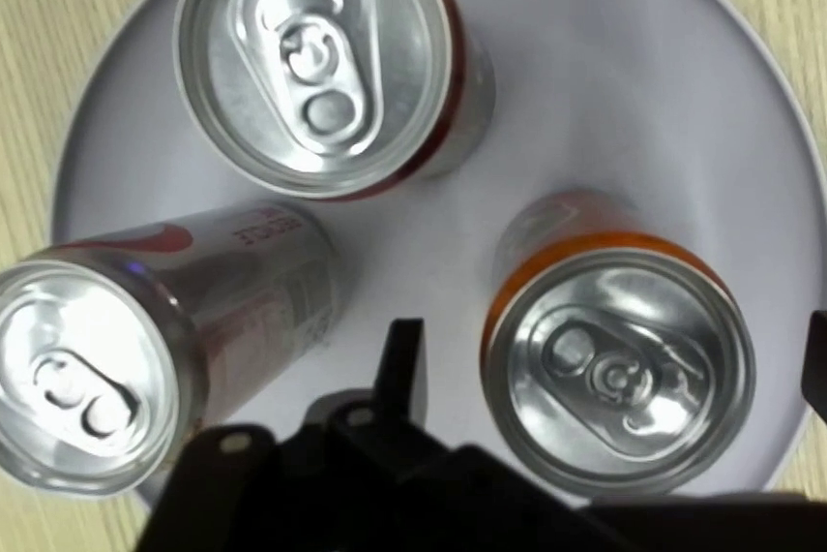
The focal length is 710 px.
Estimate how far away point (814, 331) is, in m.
0.153
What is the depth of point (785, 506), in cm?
9.2
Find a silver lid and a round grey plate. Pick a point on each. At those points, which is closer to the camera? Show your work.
Silver lid: at (315, 45), depth ≈ 13.4 cm
Round grey plate: at (646, 114), depth ≈ 23.1 cm
Comparison: 13.4 < 23.1
Closer to the camera: silver lid
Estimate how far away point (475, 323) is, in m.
0.250
